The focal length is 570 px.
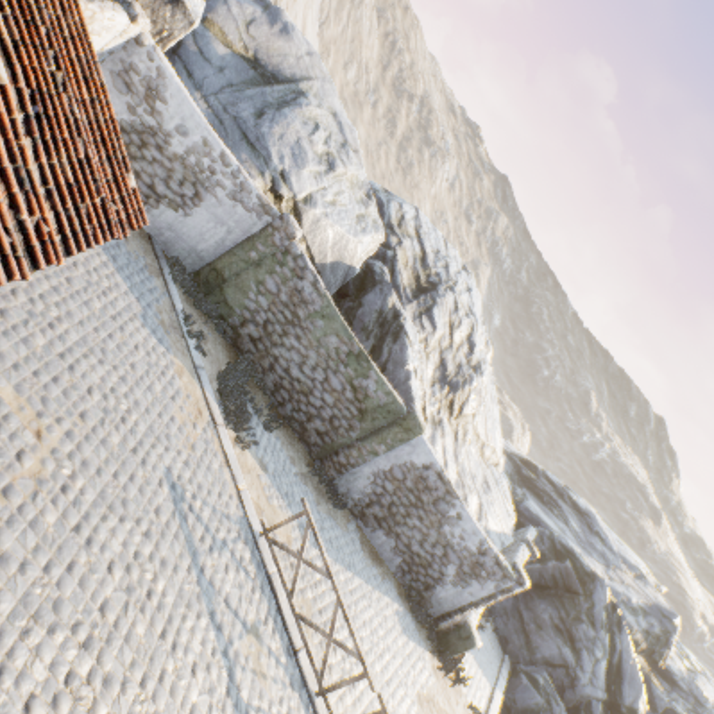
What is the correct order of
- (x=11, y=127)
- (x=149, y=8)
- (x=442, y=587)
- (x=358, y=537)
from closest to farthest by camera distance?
(x=11, y=127), (x=149, y=8), (x=358, y=537), (x=442, y=587)

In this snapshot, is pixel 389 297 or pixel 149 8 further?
pixel 389 297

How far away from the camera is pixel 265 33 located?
1707 cm

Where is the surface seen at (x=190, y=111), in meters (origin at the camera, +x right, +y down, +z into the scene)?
(-3.88, -5.71, 12.45)

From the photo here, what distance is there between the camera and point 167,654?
832 cm

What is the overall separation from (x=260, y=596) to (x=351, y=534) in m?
5.76

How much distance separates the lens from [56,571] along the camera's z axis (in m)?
7.19

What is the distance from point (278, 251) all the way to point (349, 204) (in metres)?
4.47

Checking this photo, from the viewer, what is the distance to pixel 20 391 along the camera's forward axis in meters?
7.89

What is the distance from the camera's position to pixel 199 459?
11.3m

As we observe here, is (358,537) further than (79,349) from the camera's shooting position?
Yes

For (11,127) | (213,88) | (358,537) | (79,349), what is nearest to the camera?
(11,127)

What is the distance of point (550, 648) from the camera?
2489 cm

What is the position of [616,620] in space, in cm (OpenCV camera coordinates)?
(1078, 1089, 2686)

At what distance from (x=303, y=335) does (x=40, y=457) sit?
834 cm

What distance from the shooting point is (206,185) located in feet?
44.2

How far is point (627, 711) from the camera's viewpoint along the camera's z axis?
2561cm

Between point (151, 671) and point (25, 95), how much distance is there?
7257 millimetres

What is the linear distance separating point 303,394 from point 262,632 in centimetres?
654

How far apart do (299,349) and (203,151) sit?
5705mm

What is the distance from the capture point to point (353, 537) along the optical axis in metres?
16.6

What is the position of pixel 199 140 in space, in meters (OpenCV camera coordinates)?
(-3.77, -5.17, 12.84)

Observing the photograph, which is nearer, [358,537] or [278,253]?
[278,253]
